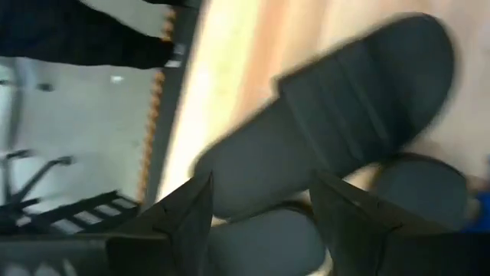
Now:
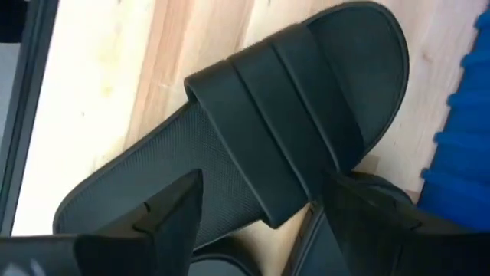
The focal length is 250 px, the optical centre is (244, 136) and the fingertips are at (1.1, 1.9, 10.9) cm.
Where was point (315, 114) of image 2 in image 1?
[368, 104]
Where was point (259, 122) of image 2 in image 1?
[325, 113]
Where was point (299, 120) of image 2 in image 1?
[355, 108]
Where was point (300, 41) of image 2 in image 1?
[358, 54]
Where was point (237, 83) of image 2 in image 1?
[312, 83]
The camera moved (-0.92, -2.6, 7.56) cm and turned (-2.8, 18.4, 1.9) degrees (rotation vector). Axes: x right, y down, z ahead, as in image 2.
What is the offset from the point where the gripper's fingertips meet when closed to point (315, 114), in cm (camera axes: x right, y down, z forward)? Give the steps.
In image 1: (368, 104)
Lens distortion: small
Corrected for the turn = (368, 104) rotated by (2.8, -18.4, -1.9) degrees = (278, 93)
Shift in x = 278 - 315 = -37 px
Pixels from centre = 278 - 244 = 34 px
Depth = (focal length * move right - pixels from centre * move ahead) / shift = (250 * (-0.92) - 34 * 7.56) / (-37) = (-230 - 257.04) / (-37) = -487.04 / (-37) = 13.2 cm
Right of the camera = (x - centre x) * depth / focal length = (315 - 244) * 13.2 / 250 = 3.7 cm
Down from the camera = (y - centre y) * depth / focal length = (114 - 136) * 13.2 / 250 = -1.2 cm
Offset = (right, down, depth) - fingertips = (3.7, -1.2, 13.2) - (1.1, 1.9, 10.9) = (2.6, -3.1, 2.3) cm
Between the fingers? no
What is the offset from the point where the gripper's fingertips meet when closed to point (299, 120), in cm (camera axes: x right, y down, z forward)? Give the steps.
In image 1: (355, 108)
Lens distortion: small
Corrected for the turn = (355, 108) rotated by (2.8, -18.4, -1.9) degrees = (268, 96)
Shift in x = 268 - 299 = -31 px
Pixels from centre = 268 - 244 = 24 px
Depth = (focal length * move right - pixels from centre * move ahead) / shift = (250 * (-0.92) - 24 * 7.56) / (-31) = (-230 - 181.44) / (-31) = -411.44 / (-31) = 13.3 cm
Right of the camera = (x - centre x) * depth / focal length = (299 - 244) * 13.3 / 250 = 2.9 cm
Down from the camera = (y - centre y) * depth / focal length = (120 - 136) * 13.3 / 250 = -0.9 cm
Offset = (right, down, depth) - fingertips = (2.9, -0.9, 13.3) - (1.1, 1.9, 10.9) = (1.8, -2.8, 2.4) cm
Between the fingers? no
